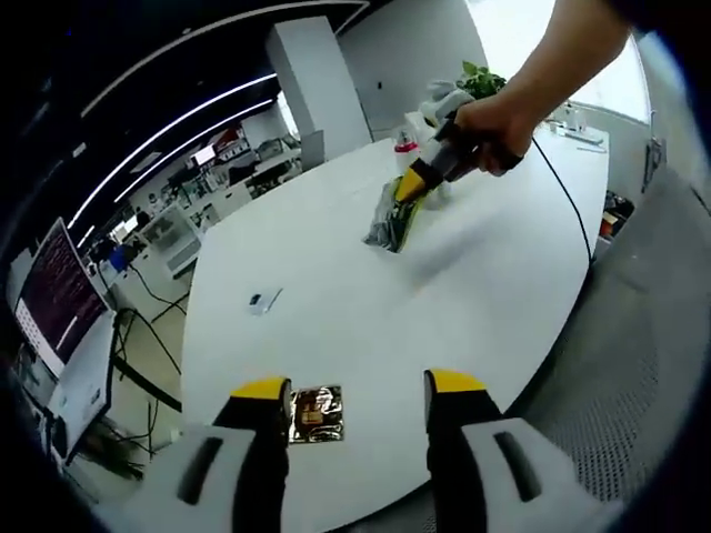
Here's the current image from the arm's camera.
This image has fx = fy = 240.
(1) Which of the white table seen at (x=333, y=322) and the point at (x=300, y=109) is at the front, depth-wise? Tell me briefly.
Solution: The white table seen at (x=333, y=322).
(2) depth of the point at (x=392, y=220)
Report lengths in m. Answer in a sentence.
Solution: That's 0.31m.
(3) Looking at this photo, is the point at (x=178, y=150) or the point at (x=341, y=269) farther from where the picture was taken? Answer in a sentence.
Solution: The point at (x=178, y=150) sits farther back.
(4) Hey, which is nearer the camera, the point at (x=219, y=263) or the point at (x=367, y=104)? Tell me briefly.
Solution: The point at (x=219, y=263), I think.
